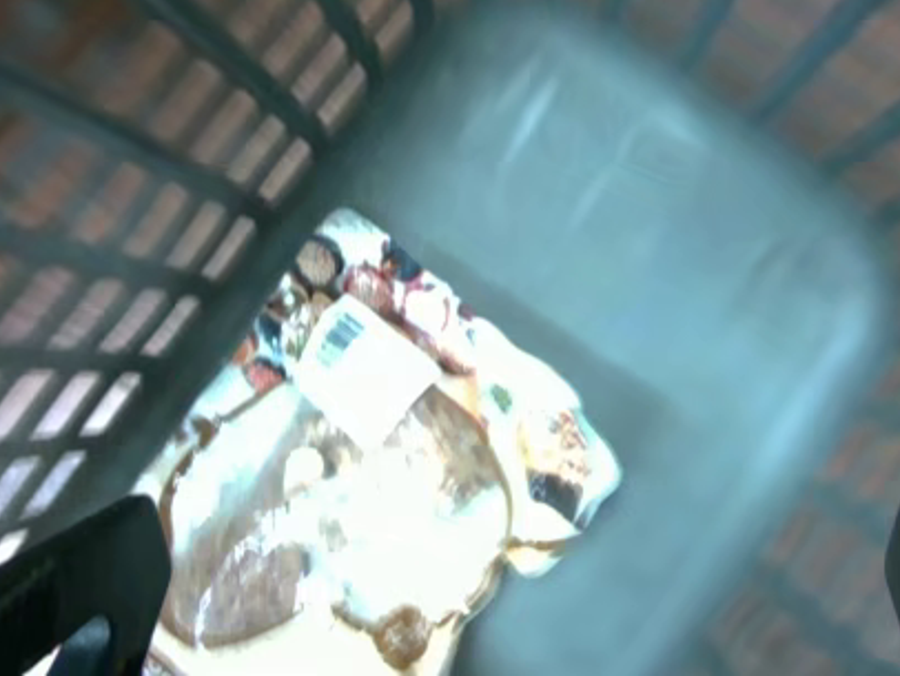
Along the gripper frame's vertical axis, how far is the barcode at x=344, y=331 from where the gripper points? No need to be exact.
6 cm down
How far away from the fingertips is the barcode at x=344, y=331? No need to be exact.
around 19 cm
